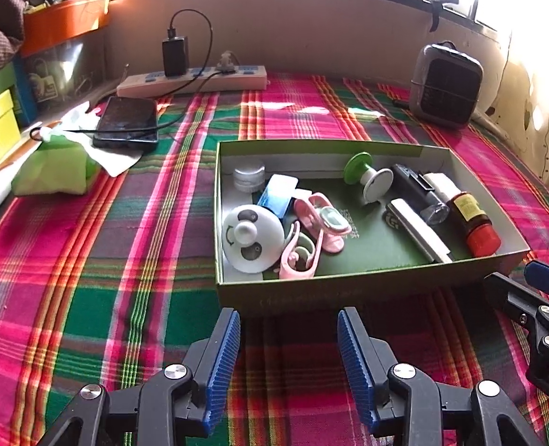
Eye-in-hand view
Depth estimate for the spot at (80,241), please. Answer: 19.8 cm
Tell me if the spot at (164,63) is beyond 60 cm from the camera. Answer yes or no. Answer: no
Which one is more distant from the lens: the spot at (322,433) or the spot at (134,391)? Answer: the spot at (322,433)
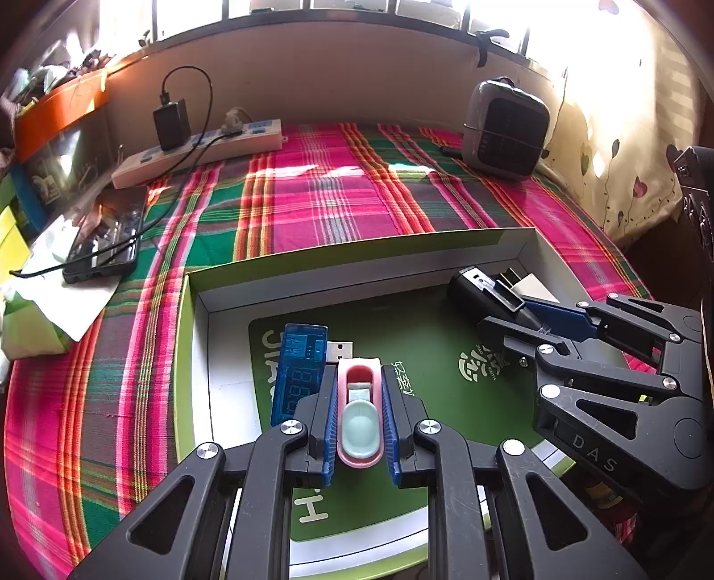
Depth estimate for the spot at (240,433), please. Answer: 11.0 cm
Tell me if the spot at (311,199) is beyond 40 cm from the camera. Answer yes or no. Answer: no
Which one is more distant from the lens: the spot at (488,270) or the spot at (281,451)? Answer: the spot at (488,270)
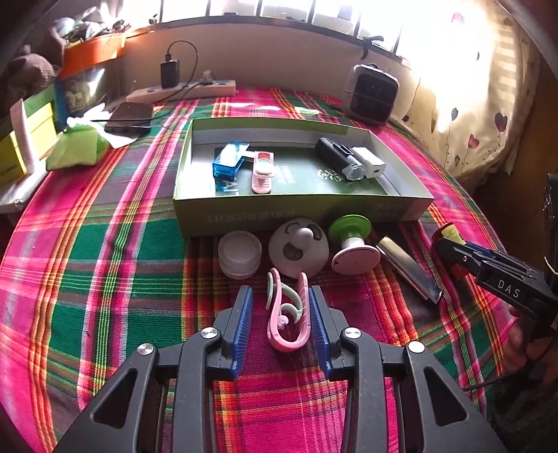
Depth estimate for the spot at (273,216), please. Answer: 14.7 cm
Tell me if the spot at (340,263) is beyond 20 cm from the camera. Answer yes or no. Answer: no
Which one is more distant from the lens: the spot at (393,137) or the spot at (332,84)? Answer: the spot at (332,84)
